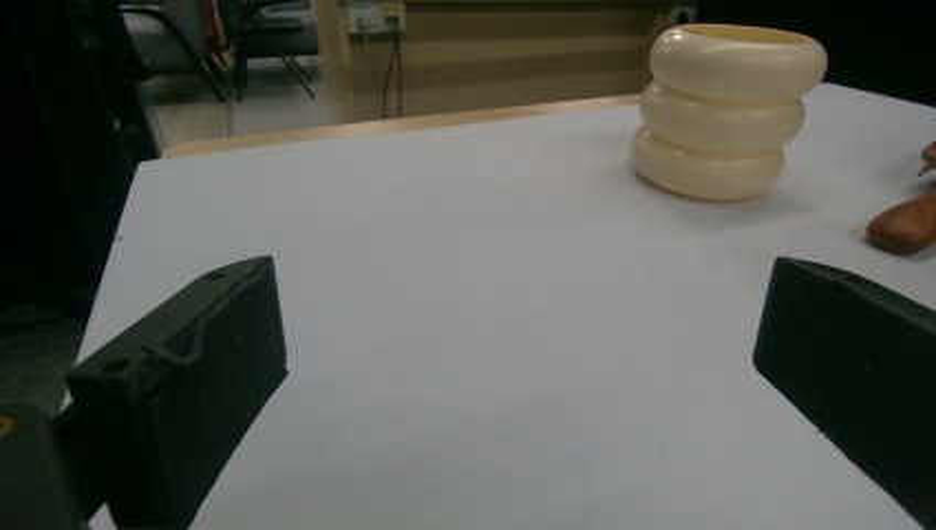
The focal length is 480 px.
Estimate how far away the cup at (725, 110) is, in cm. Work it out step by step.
Physical size ≈ 10.1 cm
Edge pixels: (643, 92), (800, 128)
Apparent size = √((800 - 643)² + (128 - 92)²) = 161 px
Distance from the camera = focal length · physical size / apparent size = 480 · 10.1 / 161 = 30.1 cm
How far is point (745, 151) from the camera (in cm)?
30.3
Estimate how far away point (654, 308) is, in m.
0.232
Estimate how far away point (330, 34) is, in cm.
158.4
